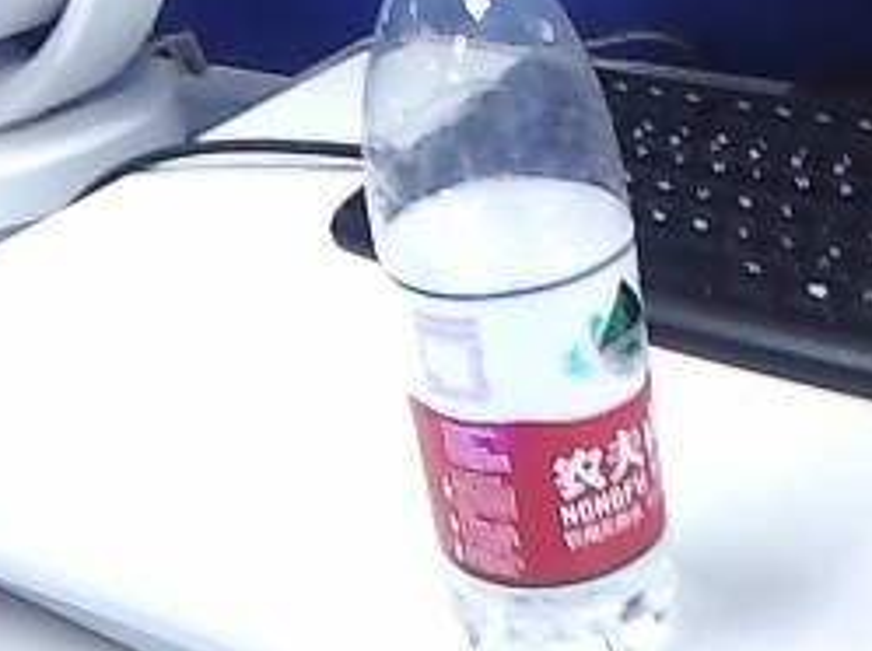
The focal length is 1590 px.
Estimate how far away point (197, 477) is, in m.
0.548
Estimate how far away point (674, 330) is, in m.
0.579
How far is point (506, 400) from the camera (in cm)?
38.5
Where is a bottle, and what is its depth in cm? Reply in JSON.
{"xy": [495, 155], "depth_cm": 35.8}
